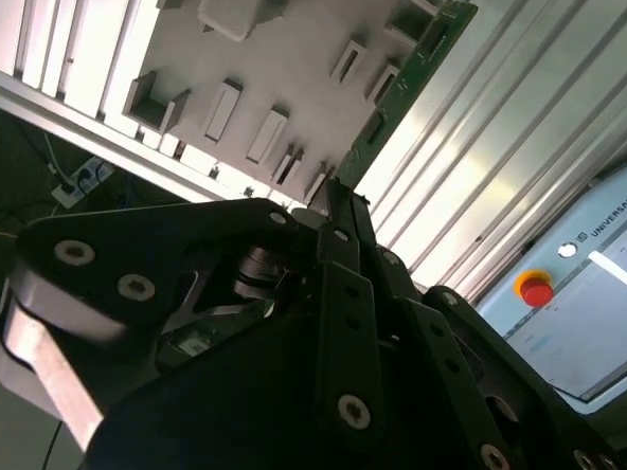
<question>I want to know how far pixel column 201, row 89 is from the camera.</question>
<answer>About 376 mm</answer>
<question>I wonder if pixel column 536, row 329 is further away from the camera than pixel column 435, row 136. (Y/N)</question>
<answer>Y</answer>
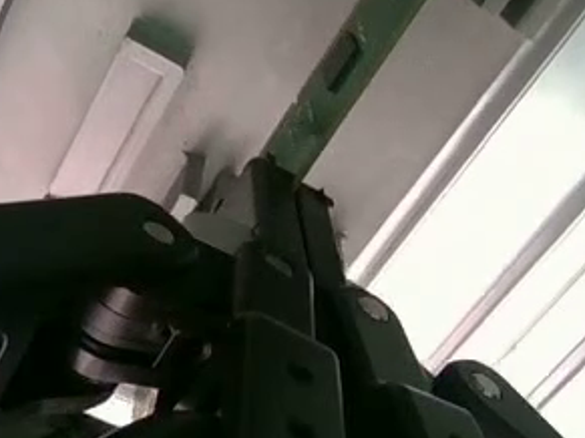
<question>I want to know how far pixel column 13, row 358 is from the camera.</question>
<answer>About 98 mm</answer>
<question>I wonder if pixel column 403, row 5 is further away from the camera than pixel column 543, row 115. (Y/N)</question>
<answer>N</answer>
